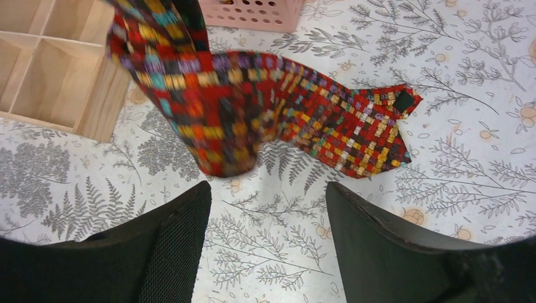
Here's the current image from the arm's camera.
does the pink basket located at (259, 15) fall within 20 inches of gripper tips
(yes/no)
Yes
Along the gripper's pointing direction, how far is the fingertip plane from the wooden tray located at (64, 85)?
About 9.6 inches
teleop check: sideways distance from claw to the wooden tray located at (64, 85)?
Left by 11.7 inches
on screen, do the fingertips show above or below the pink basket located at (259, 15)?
Below
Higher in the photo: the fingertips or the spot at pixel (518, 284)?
The fingertips
